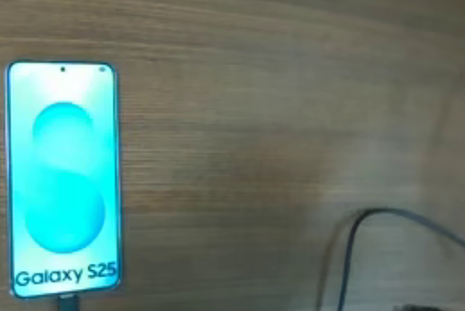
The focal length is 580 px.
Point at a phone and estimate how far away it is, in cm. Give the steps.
Pixel: (61, 142)
Opposite edges: (60, 64), (66, 292)
Span in the image = √((66 − 60)² + (292 − 64)²) = 228 px
True span ≈ 14.3 cm
Distance = focal length × true span / span in the image = 580 × 14.3 / 228 = 36.4 cm
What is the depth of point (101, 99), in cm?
37.9
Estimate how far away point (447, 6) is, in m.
0.527
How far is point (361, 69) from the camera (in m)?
0.481
